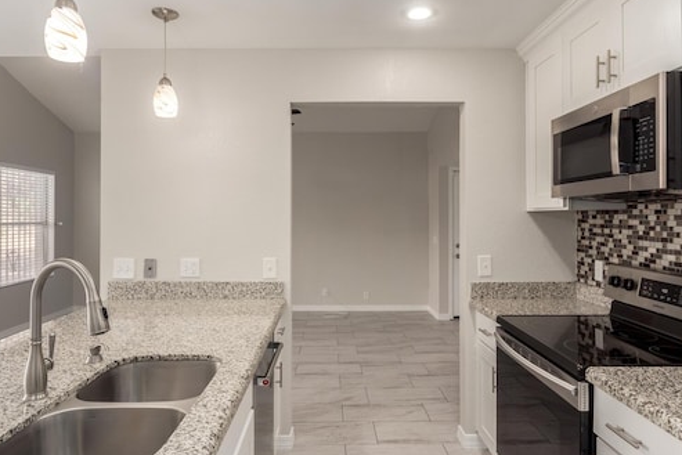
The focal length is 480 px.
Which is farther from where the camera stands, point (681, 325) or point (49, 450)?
point (681, 325)

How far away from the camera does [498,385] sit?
7.66ft

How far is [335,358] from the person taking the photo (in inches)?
184

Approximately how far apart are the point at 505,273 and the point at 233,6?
208cm

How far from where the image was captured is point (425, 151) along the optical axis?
6850 millimetres

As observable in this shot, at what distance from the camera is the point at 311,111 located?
6237 millimetres

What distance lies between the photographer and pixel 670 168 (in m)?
1.56

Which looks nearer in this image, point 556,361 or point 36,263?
point 556,361

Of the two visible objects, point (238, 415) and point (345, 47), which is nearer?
point (238, 415)

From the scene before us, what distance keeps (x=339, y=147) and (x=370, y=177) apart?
2.02 ft

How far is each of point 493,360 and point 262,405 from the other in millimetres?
1259

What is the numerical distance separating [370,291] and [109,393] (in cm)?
537

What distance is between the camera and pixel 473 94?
283 cm

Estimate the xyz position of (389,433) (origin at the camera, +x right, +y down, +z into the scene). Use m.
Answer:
(0.30, 1.29, 3.06)

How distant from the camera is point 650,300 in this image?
2027 mm

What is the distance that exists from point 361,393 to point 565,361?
7.60ft

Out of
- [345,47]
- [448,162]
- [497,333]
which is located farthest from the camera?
[448,162]

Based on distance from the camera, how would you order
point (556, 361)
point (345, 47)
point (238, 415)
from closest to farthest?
point (238, 415)
point (556, 361)
point (345, 47)

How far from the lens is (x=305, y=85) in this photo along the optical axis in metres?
2.81

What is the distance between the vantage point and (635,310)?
2.12 m

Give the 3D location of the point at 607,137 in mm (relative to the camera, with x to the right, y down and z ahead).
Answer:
(1037, -351, 1861)

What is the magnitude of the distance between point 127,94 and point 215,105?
51 centimetres

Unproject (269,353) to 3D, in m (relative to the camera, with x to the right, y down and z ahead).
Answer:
(-0.31, 0.53, 2.07)
